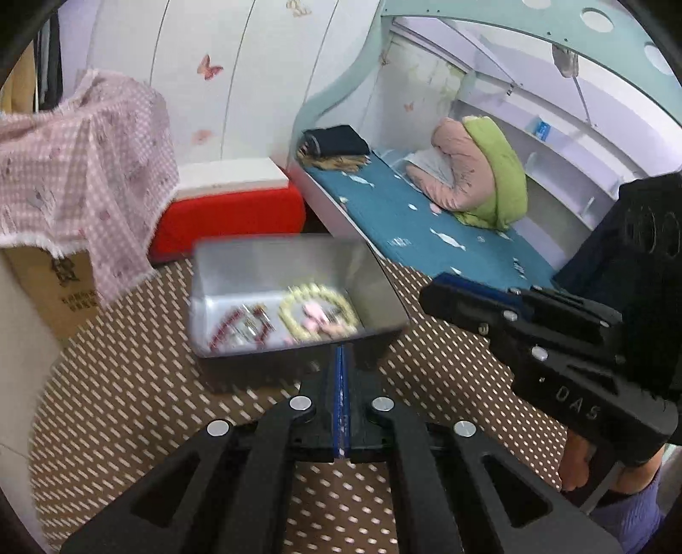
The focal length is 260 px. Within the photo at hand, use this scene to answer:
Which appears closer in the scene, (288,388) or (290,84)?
(288,388)

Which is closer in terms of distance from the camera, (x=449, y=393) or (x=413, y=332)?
(x=449, y=393)

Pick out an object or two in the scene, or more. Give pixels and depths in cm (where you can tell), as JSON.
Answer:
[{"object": "cream bead bracelet", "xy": [317, 313]}, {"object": "shiny rectangular metal tin", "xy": [375, 293], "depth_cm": 21.9}, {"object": "brown dotted mat", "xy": [127, 383], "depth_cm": 14.4}, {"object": "red bead strand", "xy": [232, 326]}]

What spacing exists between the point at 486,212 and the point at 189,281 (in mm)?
1370

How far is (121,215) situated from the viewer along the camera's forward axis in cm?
43.7

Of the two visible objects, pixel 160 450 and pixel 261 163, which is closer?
pixel 160 450

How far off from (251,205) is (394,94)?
3.681ft

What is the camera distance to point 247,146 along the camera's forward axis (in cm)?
118.5

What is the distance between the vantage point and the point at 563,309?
0.108 m

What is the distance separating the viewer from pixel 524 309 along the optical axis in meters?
0.112

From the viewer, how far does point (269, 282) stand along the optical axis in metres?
0.231

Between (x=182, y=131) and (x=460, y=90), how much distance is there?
185.4 centimetres

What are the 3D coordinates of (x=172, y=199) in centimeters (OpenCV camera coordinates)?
(-68.8, -34.9, 86.3)

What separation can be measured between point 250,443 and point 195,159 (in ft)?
4.649

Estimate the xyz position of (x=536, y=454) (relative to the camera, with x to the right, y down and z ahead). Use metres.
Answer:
(0.206, 0.180, 0.179)

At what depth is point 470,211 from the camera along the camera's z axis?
1.212m

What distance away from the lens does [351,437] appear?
6.9 centimetres

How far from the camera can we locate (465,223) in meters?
1.235
